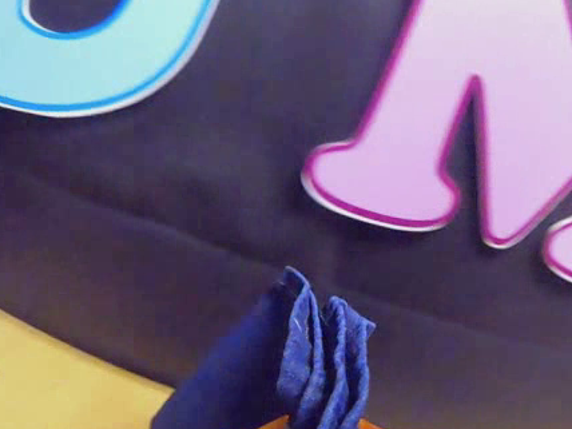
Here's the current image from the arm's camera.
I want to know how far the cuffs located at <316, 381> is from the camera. 11.9 centimetres.
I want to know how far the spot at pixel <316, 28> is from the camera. 27.6 centimetres.
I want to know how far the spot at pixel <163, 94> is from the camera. 29.8 centimetres.
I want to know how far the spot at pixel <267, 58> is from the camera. 28.4 centimetres.
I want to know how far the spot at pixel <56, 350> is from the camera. 46.6 centimetres.
